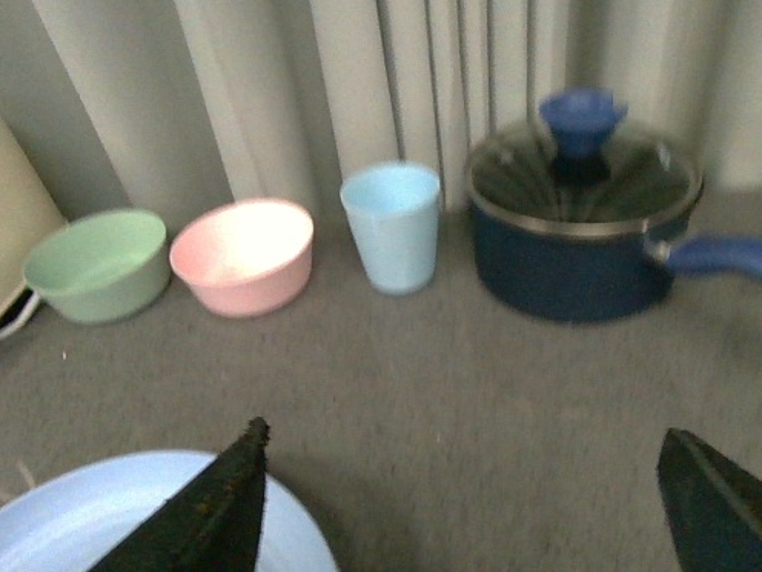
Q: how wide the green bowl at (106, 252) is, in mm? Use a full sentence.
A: The width of the green bowl at (106, 252) is 109 mm.
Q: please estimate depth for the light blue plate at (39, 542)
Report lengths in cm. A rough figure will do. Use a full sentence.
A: The camera is separated from the light blue plate at (39, 542) by 32 cm.
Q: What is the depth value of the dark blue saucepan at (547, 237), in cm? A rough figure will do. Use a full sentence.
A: From the viewpoint of this photo, the dark blue saucepan at (547, 237) is 39 cm away.
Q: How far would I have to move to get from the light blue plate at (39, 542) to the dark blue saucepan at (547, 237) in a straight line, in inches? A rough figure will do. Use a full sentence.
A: The estimated distance from the dark blue saucepan at (547, 237) to the light blue plate at (39, 542) is 13 in.
